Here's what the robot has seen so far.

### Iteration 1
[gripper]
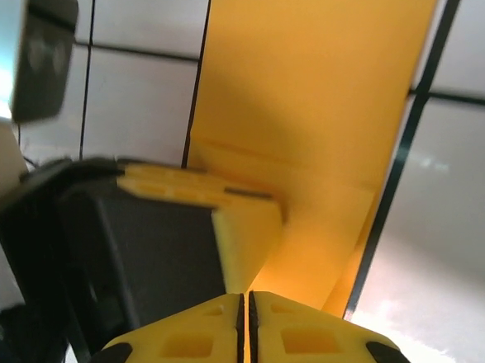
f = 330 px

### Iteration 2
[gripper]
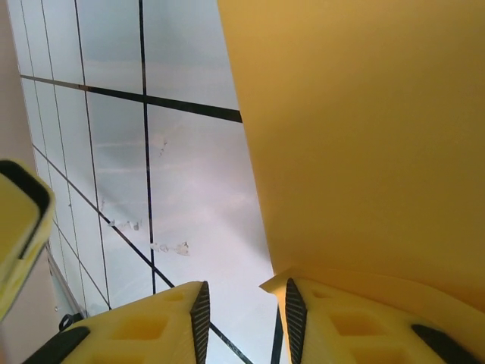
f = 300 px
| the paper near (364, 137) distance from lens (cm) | 7.1 |
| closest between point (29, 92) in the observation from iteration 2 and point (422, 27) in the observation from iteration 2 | point (422, 27) in the observation from iteration 2 |
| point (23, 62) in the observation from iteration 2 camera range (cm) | 39.2 |
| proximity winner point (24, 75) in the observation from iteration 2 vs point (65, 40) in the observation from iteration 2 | point (65, 40) in the observation from iteration 2 |
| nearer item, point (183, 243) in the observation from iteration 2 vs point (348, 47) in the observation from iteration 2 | point (348, 47) in the observation from iteration 2 |
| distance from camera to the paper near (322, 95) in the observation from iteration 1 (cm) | 12.7 |
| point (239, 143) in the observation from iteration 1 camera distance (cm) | 15.1 |
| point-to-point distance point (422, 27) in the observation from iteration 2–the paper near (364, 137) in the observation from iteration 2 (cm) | 2.4 |
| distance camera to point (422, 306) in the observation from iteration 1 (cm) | 11.2 |
